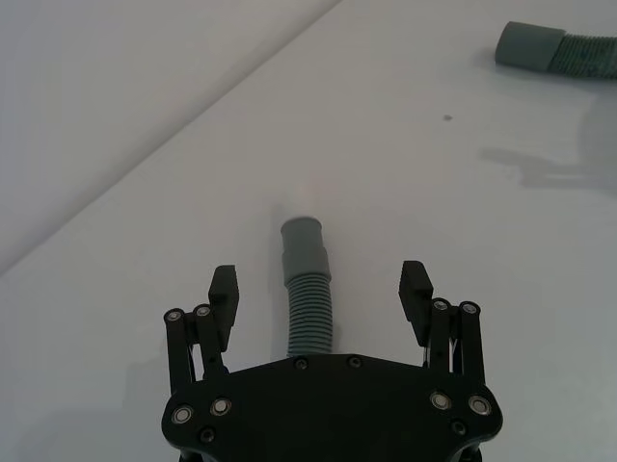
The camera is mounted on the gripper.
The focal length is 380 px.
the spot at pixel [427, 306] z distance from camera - 14.5cm
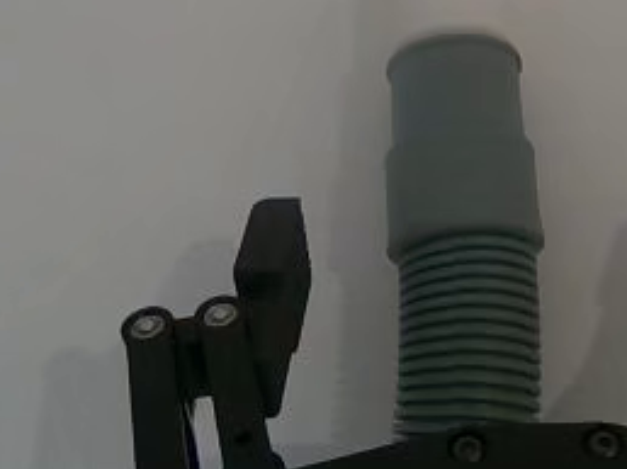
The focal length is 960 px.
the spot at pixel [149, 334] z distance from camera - 15.0cm
